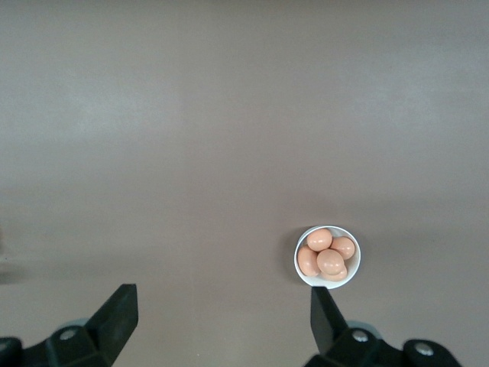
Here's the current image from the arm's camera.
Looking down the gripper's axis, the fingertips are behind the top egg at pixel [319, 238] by 0.345 m.
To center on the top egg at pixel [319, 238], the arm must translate right.
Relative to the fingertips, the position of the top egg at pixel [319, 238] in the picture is higher.
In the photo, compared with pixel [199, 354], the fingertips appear higher.
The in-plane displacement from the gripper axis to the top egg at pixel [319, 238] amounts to 0.142 m to the right and 0.076 m down.
